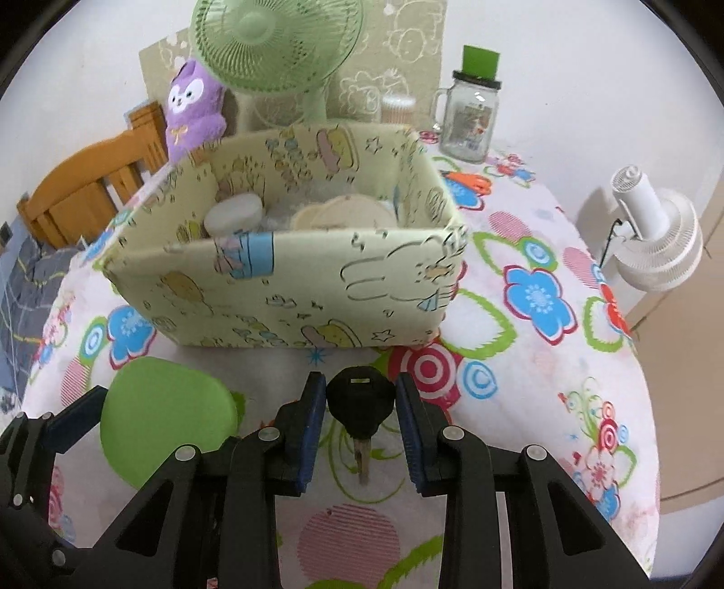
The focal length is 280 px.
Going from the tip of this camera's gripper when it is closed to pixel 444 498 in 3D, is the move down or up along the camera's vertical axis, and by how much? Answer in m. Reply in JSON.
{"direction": "down", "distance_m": 0.074}

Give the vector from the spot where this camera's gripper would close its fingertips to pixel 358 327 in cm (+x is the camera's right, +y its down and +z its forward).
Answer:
(-0.2, -2.7, 2.9)

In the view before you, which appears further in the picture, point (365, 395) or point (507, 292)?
point (507, 292)

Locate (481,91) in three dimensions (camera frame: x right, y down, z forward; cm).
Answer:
(16.6, -29.8, 26.6)

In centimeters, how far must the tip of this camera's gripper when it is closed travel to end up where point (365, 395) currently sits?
0.9

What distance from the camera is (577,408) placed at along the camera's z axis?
15.4cm

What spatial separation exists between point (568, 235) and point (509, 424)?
265mm

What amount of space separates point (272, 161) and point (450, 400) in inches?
9.33

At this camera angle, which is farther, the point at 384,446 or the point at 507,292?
the point at 507,292

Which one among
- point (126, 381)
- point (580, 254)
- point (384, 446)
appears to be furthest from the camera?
point (580, 254)

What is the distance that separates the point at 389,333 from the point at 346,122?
1.386 feet

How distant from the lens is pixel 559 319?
0.658 feet

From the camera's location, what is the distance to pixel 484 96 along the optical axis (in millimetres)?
271

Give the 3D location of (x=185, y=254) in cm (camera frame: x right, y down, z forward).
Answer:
(-7.8, -2.5, 10.5)

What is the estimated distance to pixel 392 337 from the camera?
0.554 feet

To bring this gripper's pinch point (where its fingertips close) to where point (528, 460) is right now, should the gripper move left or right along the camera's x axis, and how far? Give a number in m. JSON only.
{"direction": "right", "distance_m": 0.046}

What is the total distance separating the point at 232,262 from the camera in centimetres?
10.9

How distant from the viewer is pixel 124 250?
0.399ft

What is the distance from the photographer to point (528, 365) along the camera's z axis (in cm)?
17.8

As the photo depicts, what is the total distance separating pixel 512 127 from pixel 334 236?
56.2 cm

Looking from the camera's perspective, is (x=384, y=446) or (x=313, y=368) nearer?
(x=384, y=446)

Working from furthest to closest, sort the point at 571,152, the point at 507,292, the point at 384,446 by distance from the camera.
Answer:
the point at 571,152, the point at 507,292, the point at 384,446

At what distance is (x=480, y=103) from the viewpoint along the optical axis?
281 mm

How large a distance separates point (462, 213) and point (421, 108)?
0.998ft

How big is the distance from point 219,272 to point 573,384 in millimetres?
248

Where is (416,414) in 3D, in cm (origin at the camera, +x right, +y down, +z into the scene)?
(1.9, 3.5, 8.8)

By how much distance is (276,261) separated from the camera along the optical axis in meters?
0.111
